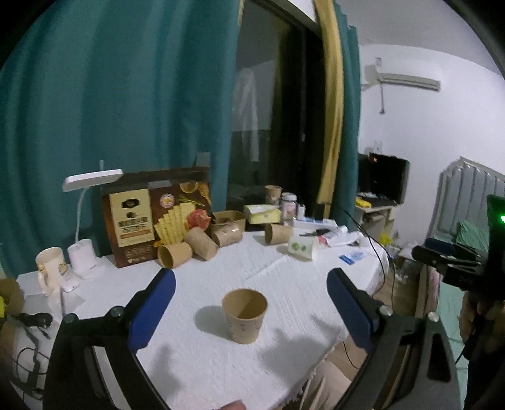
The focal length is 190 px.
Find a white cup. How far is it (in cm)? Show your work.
Position in the image: (302, 248)
Edge pixels: (298, 257), (305, 236)
Size in pixels = √((305 − 298)² + (257 − 236)²) = 22 px
Real size ≈ 6.6 cm
Distance from the camera = focal length × real size / size in pixels = 190 × 6.6 / 22 = 57.0 cm
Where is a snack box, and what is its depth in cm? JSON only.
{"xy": [157, 217], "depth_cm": 50.3}
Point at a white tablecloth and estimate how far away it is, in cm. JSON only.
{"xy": [284, 278], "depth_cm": 48.7}
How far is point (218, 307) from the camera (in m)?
0.38
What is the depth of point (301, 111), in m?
1.19
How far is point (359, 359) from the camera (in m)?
0.80
